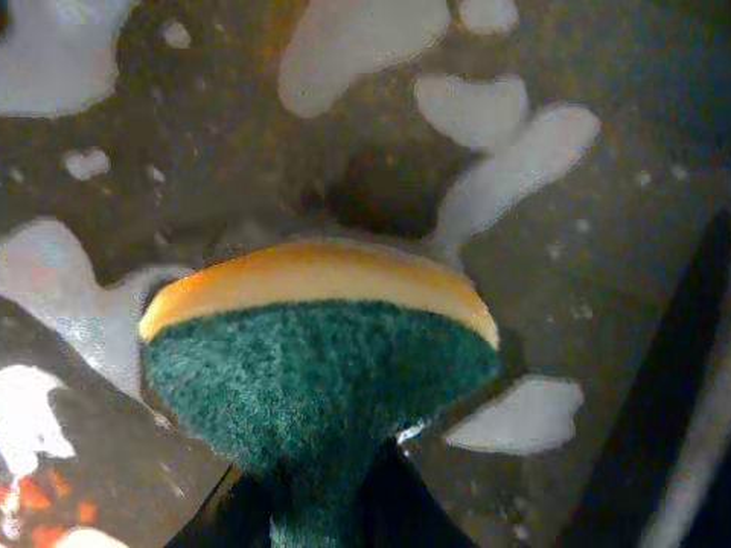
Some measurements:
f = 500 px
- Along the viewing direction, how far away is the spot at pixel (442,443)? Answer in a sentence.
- Along the camera's viewing axis, the spot at pixel (442,443) is 96 millimetres out.
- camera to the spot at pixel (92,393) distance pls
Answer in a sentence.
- In this image, the depth of the spot at pixel (92,393) is roughly 98 millimetres.
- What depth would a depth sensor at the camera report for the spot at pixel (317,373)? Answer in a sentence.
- The image puts the spot at pixel (317,373) at a depth of 75 millimetres.
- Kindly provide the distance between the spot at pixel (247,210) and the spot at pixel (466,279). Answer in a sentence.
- A string stretched from the spot at pixel (247,210) to the spot at pixel (466,279) would measure 42 millimetres.
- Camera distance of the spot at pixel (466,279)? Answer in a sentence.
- The distance between the lens and the spot at pixel (466,279) is 89 millimetres.
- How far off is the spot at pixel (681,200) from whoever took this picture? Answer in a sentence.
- The estimated depth of the spot at pixel (681,200) from the camera is 87 millimetres.
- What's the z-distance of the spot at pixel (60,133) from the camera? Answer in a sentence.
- The depth of the spot at pixel (60,133) is 90 millimetres.
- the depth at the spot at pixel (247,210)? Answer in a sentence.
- The spot at pixel (247,210) has a depth from the camera of 91 millimetres.
